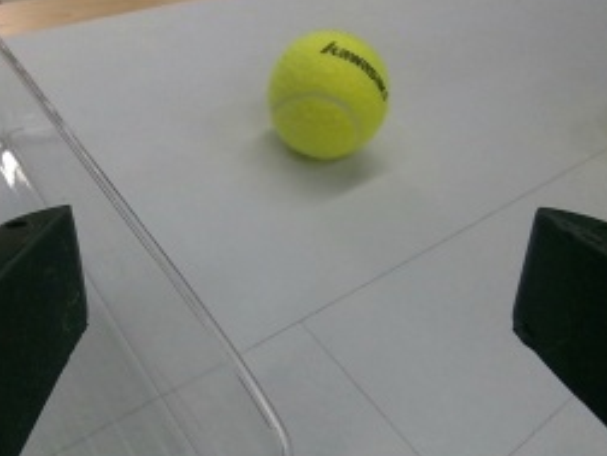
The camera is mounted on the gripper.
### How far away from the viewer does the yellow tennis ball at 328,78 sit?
25.6 centimetres.

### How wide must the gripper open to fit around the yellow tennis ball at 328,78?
6.1 centimetres.

